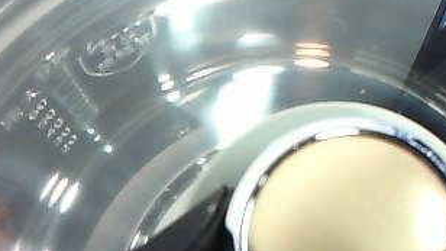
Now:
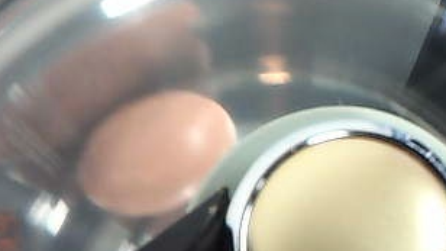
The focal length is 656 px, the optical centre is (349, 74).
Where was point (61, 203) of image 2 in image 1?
[79, 186]
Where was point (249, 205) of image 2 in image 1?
moved
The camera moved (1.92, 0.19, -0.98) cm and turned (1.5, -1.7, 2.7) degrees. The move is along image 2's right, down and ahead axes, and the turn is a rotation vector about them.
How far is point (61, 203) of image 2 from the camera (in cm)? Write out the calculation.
Match in image 1: (79, 186)
Lens distortion: small
Corrected for the turn = (79, 186) rotated by (-1.5, 1.7, -2.7) degrees = (106, 214)
Shift in x = 106 - 61 = 45 px
Pixels from centre = 106 - 349 = -243 px
Depth = (focal length · move right - pixels from centre · move ahead) / shift = (656 · 1.92 - (-243) · (-0.98)) / 45 = (1259.52 - 238.14) / 45 = 1021.38 / 45 = 22.7 cm
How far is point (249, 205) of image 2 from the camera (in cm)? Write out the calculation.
Match in image 1: it moved, so can't triangulate
Estimated depth ≈ 11.0 cm
